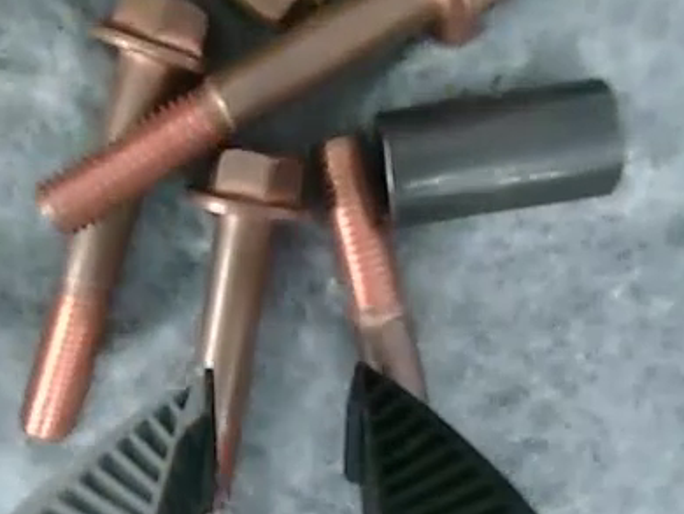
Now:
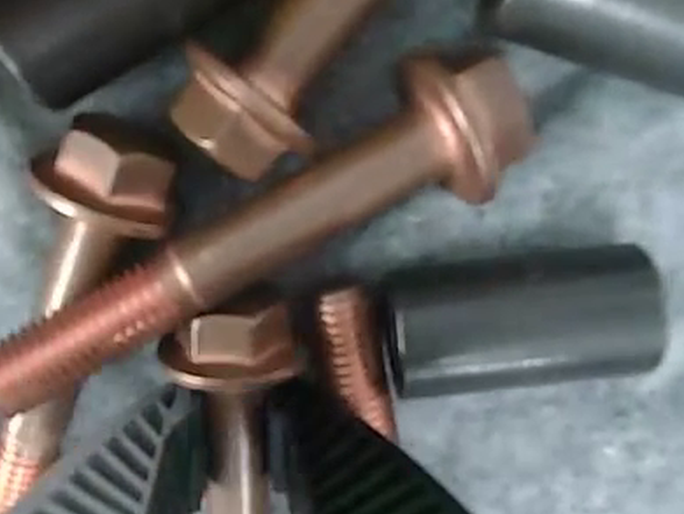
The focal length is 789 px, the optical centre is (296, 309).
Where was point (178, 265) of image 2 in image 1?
[214, 92]
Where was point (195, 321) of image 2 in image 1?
[223, 153]
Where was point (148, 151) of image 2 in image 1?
out of view
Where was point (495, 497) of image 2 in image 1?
[511, 346]
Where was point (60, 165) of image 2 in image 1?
[114, 11]
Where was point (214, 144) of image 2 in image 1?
out of view
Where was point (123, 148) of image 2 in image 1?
out of view
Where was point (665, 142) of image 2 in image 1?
out of view
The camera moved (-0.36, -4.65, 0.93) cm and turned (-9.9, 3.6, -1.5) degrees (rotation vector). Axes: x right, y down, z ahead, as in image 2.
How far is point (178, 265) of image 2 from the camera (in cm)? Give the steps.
Same point in image 1: (214, 92)
Lens distortion: small
With the camera's turn undone = (214, 92) rotated by (9.9, -3.6, 1.5) degrees = (164, -69)
Shift in y = -69 - 265 = -334 px
Pixels from centre = -69 - 309 = -378 px
Depth = (focal length * move down - pixels from centre * move ahead) / shift = (789 * (-4.65) - (-378) * 0.93) / (-334) = (-3668.85 - (-351.54)) / (-334) = -3317.31 / (-334) = 9.9 cm
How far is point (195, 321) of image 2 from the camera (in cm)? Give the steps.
Same point in image 1: (223, 153)
Lens distortion: small
With the camera's turn undone = (223, 153) rotated by (9.9, -3.6, 1.5) degrees = (174, 0)
Shift in y = 0 - 321 = -321 px
Pixels from centre = 0 - 309 = -309 px
Depth = (focal length * move down - pixels from centre * move ahead) / shift = (789 * (-4.65) - (-309) * 0.93) / (-321) = (-3668.85 - (-287.37)) / (-321) = -3381.48 / (-321) = 10.5 cm
